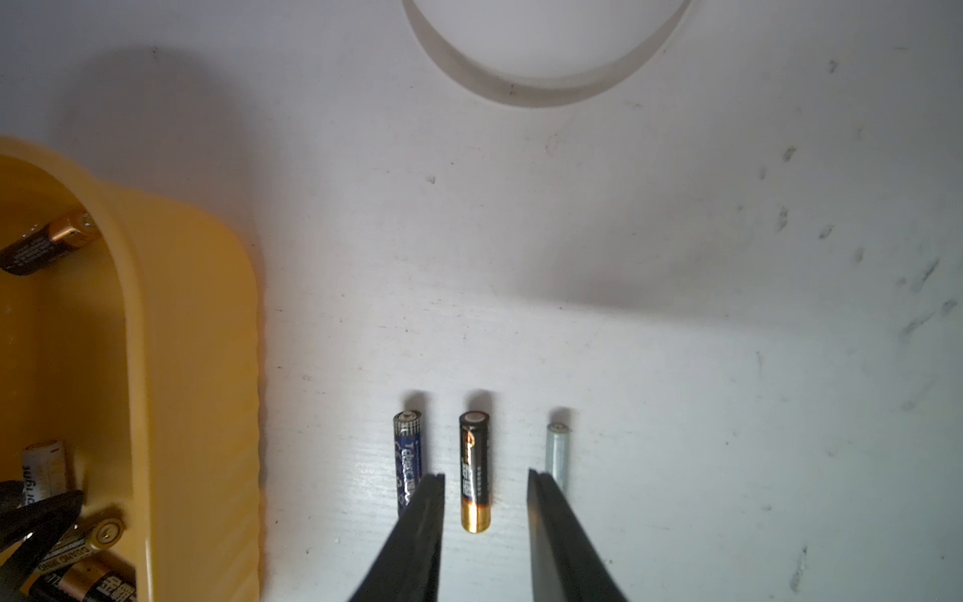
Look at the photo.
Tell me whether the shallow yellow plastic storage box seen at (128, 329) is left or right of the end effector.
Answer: left
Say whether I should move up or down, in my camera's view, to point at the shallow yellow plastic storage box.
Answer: up
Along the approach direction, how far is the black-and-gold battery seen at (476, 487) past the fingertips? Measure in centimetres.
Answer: 3.8 cm
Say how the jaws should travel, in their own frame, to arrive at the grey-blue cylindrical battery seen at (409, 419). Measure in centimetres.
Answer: 3.4 cm left, 2.9 cm down, 5.4 cm forward
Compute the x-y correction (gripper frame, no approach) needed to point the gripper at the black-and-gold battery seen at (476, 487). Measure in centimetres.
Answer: 0.3 cm left, 5.1 cm down
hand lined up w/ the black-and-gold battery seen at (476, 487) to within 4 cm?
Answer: nope
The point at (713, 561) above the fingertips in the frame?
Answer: nope
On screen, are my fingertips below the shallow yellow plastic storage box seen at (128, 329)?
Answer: yep
